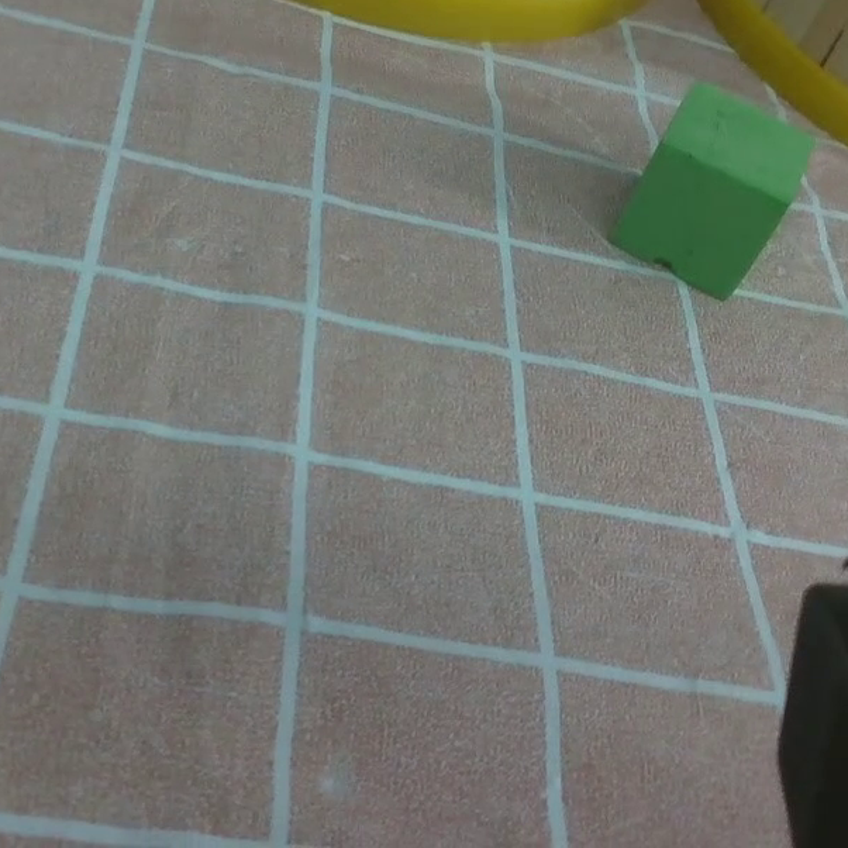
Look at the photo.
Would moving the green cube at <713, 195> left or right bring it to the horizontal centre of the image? Left
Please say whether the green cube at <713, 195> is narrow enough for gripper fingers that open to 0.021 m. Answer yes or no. No
